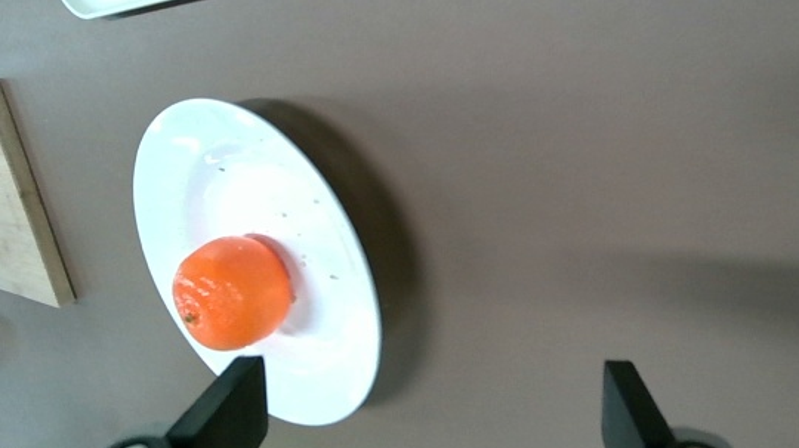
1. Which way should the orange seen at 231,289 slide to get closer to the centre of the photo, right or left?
right
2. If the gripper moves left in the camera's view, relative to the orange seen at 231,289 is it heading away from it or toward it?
toward it
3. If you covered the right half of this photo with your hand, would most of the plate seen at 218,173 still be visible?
yes
